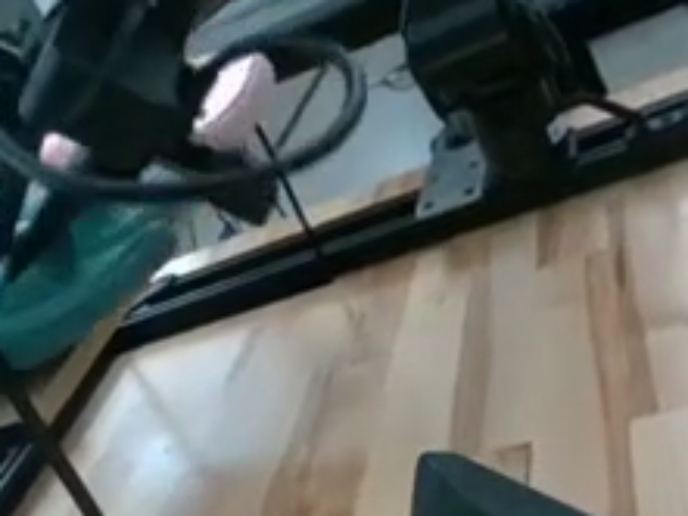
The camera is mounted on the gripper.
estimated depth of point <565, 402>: 21 in
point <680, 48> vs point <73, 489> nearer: point <73, 489>
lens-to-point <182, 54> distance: 16 in
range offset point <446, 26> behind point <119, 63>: 13 in
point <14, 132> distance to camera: 16 in
